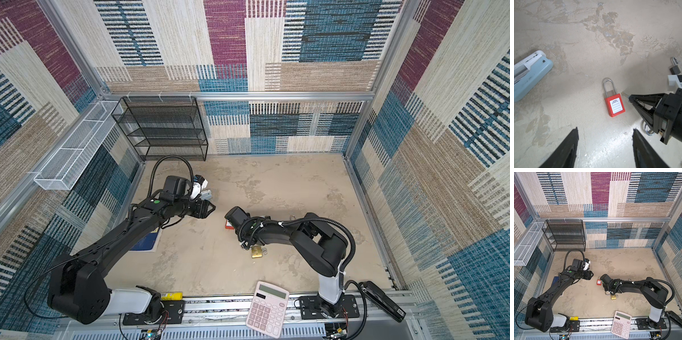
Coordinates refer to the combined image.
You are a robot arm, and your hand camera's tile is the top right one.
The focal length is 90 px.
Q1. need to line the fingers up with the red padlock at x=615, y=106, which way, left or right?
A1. right

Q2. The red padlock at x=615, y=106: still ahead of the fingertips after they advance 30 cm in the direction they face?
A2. no

